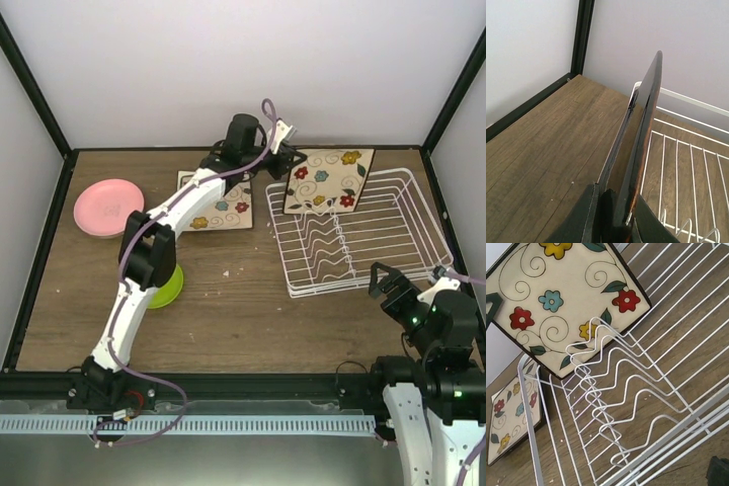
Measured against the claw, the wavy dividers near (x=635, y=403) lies right.
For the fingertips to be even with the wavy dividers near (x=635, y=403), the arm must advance 27cm.
